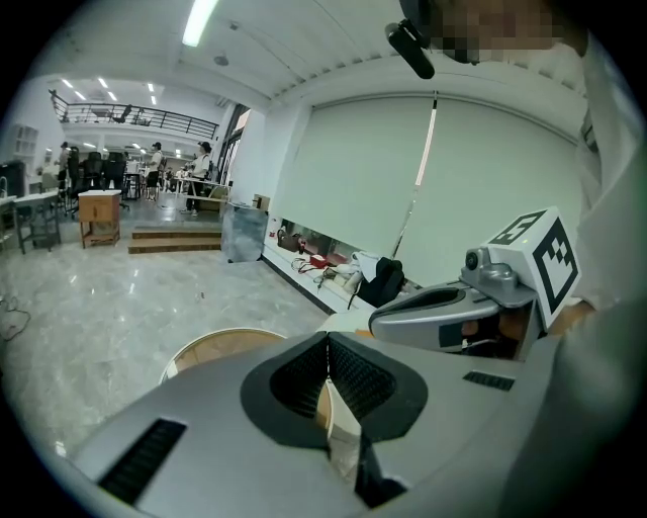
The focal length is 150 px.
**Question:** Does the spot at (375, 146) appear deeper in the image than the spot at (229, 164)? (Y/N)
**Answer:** N.

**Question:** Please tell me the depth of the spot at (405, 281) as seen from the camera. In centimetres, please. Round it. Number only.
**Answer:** 138

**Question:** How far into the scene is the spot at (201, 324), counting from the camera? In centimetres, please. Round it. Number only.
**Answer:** 95

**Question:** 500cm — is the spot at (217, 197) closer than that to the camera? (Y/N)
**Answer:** Y.

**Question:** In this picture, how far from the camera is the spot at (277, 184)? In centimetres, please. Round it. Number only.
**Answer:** 204

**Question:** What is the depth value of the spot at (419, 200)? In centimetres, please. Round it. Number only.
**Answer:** 119

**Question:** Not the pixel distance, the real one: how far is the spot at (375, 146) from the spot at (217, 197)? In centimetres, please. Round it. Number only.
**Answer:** 333

